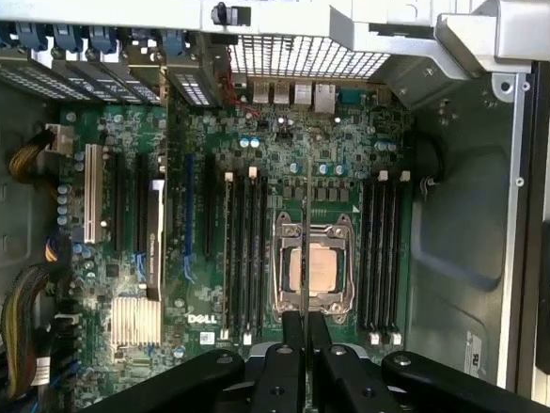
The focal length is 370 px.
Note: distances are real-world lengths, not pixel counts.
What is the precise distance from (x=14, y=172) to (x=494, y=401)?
308 mm

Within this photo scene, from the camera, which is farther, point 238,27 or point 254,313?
point 254,313

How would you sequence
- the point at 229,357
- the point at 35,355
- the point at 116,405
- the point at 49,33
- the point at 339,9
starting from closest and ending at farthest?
the point at 116,405, the point at 229,357, the point at 49,33, the point at 35,355, the point at 339,9

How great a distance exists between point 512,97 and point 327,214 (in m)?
0.178

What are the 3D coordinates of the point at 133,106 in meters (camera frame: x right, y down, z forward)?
(-0.127, -0.089, 0.332)

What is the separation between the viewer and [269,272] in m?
0.340

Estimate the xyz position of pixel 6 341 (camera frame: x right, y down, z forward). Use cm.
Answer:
(-18.6, 9.4, 25.3)

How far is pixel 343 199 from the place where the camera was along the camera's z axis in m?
0.335

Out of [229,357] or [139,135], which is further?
[139,135]

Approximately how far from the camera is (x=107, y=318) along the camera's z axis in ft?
1.105

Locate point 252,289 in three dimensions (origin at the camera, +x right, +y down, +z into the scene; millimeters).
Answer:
(-21, 76, 338)

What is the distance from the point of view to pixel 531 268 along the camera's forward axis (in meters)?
0.194

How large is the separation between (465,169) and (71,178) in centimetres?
32.3

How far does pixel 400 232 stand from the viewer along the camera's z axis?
0.342m

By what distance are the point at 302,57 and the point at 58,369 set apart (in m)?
0.322

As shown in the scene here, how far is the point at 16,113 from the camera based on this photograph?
282mm

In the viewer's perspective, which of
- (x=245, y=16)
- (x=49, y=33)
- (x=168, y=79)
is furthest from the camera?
(x=168, y=79)

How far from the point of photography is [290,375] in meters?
0.091

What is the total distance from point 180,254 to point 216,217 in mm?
48

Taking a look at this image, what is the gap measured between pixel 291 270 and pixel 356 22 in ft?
0.687

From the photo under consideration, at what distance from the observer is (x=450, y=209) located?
0.279 meters

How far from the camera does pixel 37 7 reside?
0.179 metres

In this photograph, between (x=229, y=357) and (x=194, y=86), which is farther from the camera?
(x=194, y=86)
